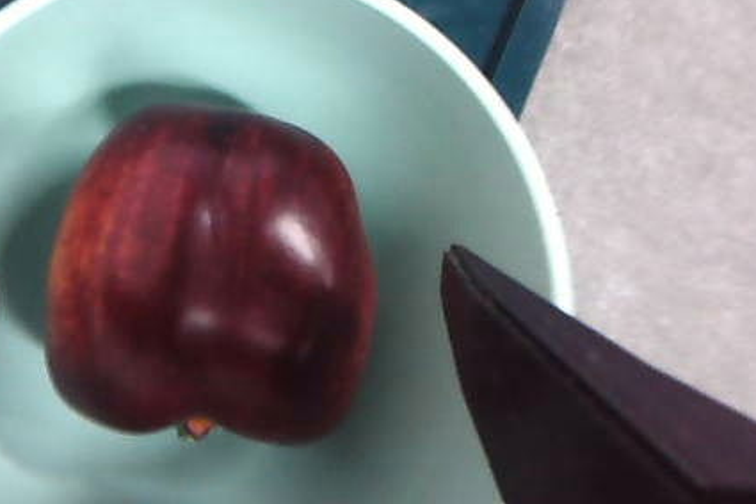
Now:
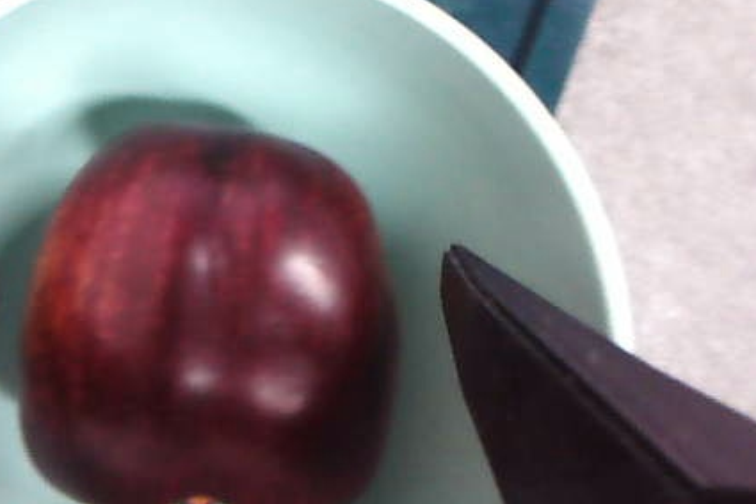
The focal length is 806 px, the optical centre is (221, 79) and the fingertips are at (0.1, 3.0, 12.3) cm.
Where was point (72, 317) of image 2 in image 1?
[95, 259]
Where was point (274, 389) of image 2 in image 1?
[266, 325]
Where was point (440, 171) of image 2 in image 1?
[414, 152]
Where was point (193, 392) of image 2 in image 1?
[196, 327]
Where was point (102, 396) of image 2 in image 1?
[120, 326]
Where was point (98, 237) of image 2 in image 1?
[119, 194]
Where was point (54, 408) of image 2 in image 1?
[78, 338]
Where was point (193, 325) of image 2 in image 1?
[197, 268]
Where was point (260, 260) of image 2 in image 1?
[256, 217]
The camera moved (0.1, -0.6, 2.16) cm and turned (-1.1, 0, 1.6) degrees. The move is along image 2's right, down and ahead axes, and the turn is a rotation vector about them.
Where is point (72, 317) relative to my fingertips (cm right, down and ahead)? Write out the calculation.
In image 1: (95, 259)
Lens distortion: small
With the camera's turn undone = (95, 259) rotated by (1.1, 0, -1.6) degrees = (100, 246)
Shift in y = 246 - 317 = -71 px
Pixels from centre = 246 - 79 = 167 px
Depth = (focal length * move down - pixels from centre * move ahead) / shift = (806 * (-0.6) - 167 * 2.16) / (-71) = (-483.6 - 360.72) / (-71) = -844.32 / (-71) = 11.9 cm
Right of the camera = (x - centre x) * depth / focal length = (72 - 221) * 11.9 / 806 = -2.2 cm
Down from the camera = (y - centre y) * depth / focal length = (317 - 79) * 11.9 / 806 = 3.5 cm
Offset = (right, down, depth) - fingertips = (-2.2, 3.5, 11.9) - (0.1, 3.0, 12.3) = (-2.3, 0.5, -0.4) cm
Between the fingers? maybe
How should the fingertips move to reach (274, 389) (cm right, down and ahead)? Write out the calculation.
In image 1: (266, 325)
Lens distortion: small
With the camera's turn undone = (266, 325) rotated by (1.1, 0, -1.6) degrees = (272, 307)
Shift in y = 307 - 389 = -82 px
Pixels from centre = 307 - 79 = 228 px
Depth = (focal length * move down - pixels from centre * move ahead) / shift = (806 * (-0.6) - 228 * 2.16) / (-82) = (-483.6 - 492.48) / (-82) = -976.08 / (-82) = 11.9 cm
Right of the camera = (x - centre x) * depth / focal length = (274 - 221) * 11.9 / 806 = 0.8 cm
Down from the camera = (y - centre y) * depth / focal length = (389 - 79) * 11.9 / 806 = 4.6 cm
Offset = (right, down, depth) - fingertips = (0.8, 4.6, 11.9) - (0.1, 3.0, 12.3) = (0.7, 1.6, -0.4) cm
Between the fingers? maybe
